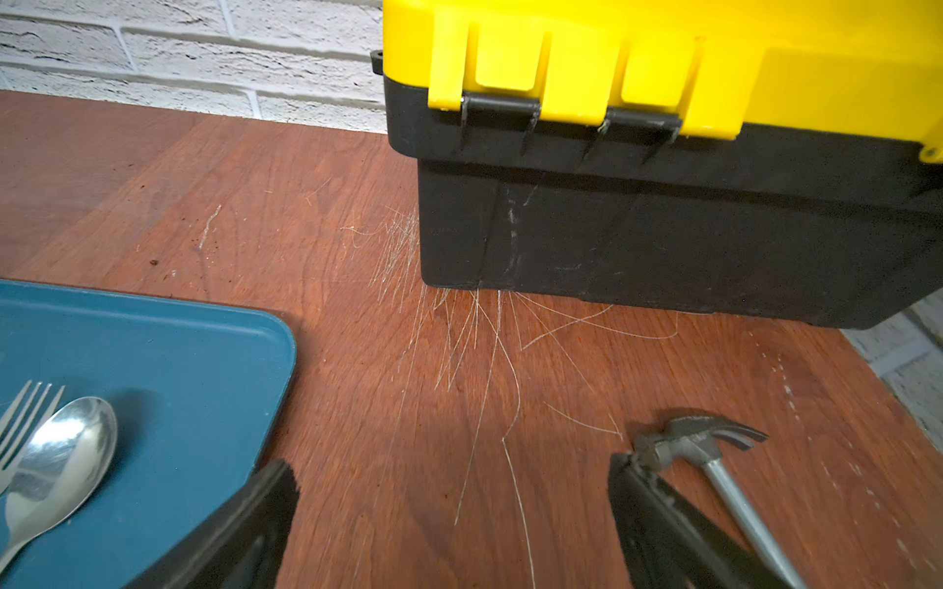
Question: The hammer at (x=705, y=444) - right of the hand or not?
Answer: Yep

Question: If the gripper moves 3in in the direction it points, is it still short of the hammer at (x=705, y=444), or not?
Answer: Nope

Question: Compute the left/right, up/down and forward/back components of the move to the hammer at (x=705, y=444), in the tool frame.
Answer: Right: 4.7in / down: 1.9in / forward: 2.0in

